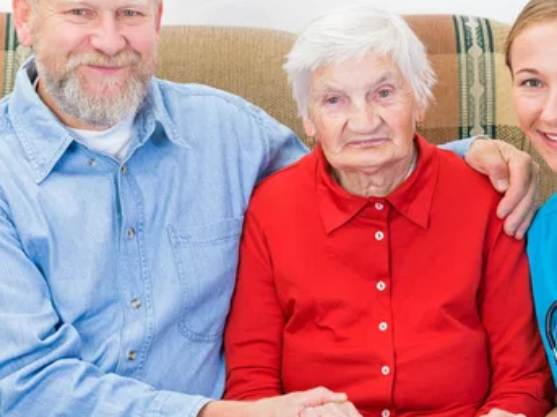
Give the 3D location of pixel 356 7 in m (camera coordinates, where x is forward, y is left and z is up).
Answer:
(2.11, -0.14, 0.36)

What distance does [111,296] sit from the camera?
212 cm

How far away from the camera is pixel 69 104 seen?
218 centimetres

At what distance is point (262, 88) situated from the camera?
8.26 feet

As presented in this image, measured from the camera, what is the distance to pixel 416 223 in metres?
2.13

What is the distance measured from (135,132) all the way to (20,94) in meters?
0.22

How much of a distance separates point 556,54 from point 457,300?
1.54 feet

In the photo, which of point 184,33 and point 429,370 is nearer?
point 429,370

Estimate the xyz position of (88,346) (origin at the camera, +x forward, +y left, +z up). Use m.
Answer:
(2.10, 0.33, -0.24)

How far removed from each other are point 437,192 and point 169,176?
1.64 feet

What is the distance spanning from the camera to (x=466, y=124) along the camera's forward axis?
250 centimetres

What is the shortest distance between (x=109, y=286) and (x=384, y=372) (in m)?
0.51

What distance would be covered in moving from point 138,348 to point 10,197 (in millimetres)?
346

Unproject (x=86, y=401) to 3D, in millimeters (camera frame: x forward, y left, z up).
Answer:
(1954, 313, -316)

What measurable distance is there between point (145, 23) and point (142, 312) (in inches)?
20.8

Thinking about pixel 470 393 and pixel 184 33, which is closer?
pixel 470 393

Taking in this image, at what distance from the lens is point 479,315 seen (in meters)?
2.15

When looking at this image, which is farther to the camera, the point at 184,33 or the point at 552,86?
the point at 184,33

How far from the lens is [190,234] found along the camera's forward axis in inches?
86.1

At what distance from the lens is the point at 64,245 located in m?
2.10

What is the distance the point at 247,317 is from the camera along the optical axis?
7.13 ft
